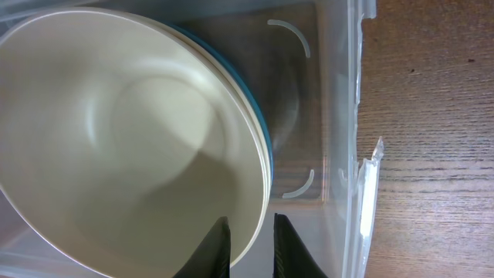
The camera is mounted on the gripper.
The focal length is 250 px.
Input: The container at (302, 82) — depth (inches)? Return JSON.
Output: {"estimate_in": 7.4}
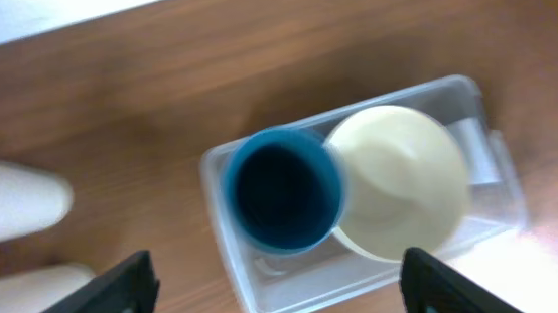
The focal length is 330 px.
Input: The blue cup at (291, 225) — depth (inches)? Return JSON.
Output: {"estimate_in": 11.2}
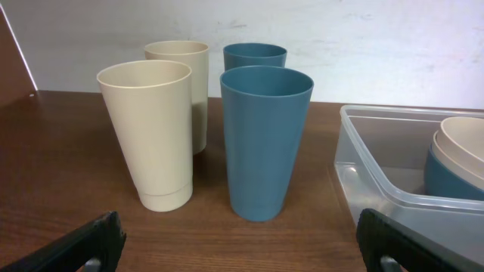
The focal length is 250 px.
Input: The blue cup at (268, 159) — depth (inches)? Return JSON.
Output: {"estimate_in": 9.4}
